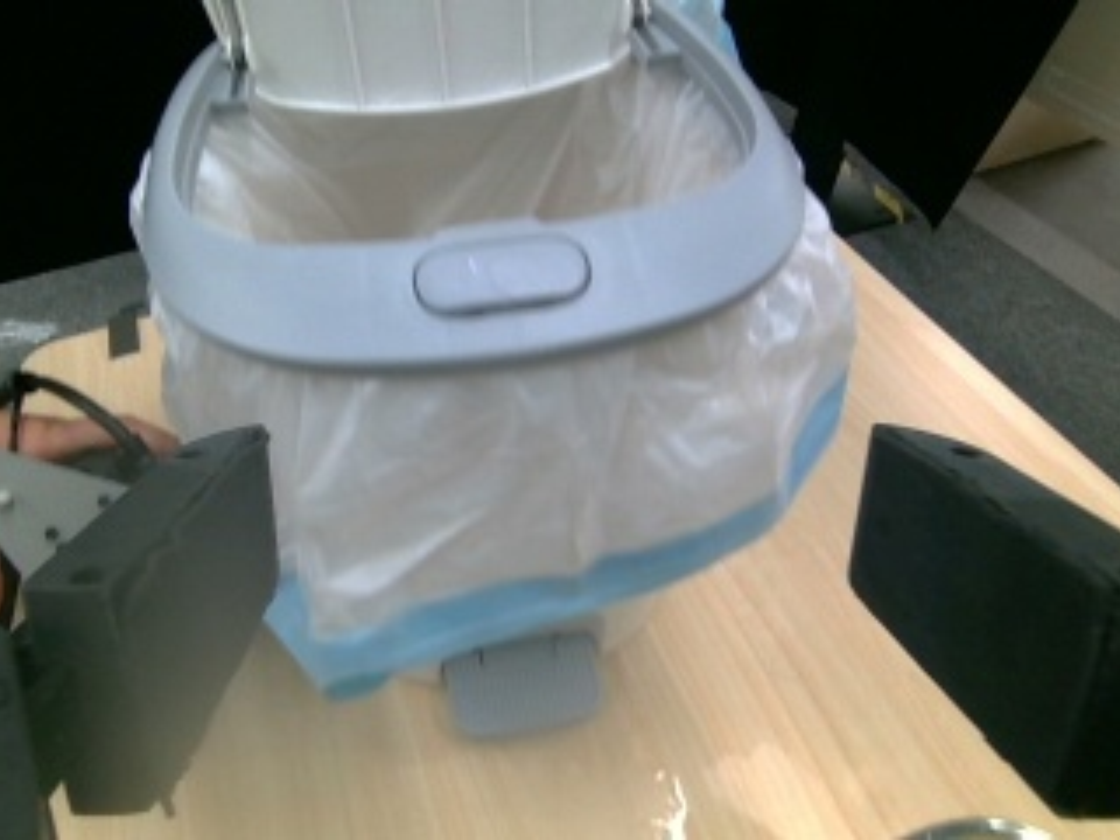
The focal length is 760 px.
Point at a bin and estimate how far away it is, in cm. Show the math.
Pixel: (491, 435)
Endpoints: (165, 369), (836, 242)
Span in pixels = sqrt((836 - 165)**2 + (369 - 242)**2) = 683 px
Actual span ~ 18.5 cm
Distance = focal length * actual span / span in pixels = 760 * 18.5 / 683 = 20.6 cm
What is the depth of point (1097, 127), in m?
1.454
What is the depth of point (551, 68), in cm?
29.5
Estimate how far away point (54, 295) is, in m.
1.627
